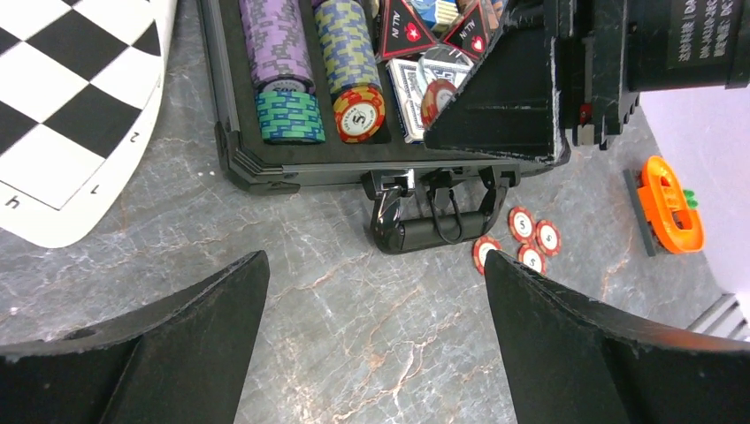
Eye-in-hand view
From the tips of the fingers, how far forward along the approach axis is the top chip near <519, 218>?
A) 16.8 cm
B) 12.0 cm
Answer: A
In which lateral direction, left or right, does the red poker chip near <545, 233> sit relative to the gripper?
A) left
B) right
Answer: B
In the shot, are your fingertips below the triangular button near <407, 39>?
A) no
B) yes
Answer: B
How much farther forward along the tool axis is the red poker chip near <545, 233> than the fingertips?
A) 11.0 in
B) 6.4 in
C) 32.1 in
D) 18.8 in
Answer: B
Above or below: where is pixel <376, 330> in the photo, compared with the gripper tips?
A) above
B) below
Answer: B
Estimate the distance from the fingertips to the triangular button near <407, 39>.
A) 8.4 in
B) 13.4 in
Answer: A
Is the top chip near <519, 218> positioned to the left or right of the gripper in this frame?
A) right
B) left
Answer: A
